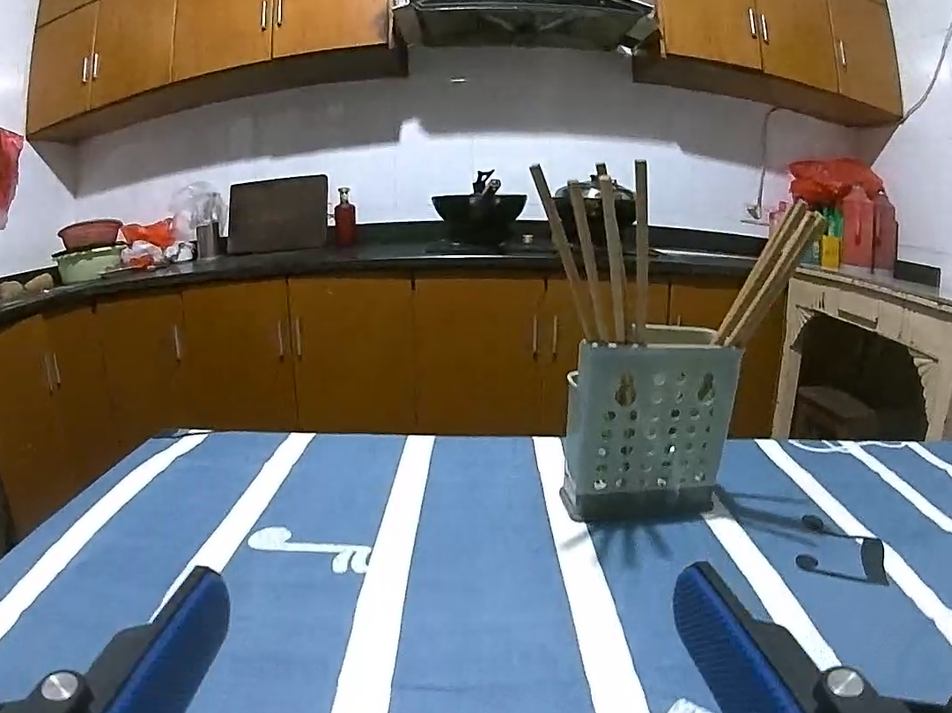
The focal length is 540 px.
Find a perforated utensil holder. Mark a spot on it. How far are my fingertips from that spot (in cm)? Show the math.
Where the fingertips would meet: pixel (452, 563), depth ≈ 13.1 cm
Perforated utensil holder: pixel (648, 409), depth ≈ 38.3 cm
Forward = object depth - fingertip depth = 38.3 - 13.1 = 25.2 cm
Right of the fingertips ≈ 14.5 cm
Down from the fingertips ≈ -4.4 cm
Straight-line distance = √(forward² + right² + down²) = √(25.2² + 14.5² + (-4.4)²) = 29.4 cm
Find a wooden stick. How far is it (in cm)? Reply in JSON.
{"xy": [585, 310], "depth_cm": 35.4}
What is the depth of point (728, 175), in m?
1.84
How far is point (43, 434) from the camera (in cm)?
134.0
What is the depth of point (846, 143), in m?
1.72
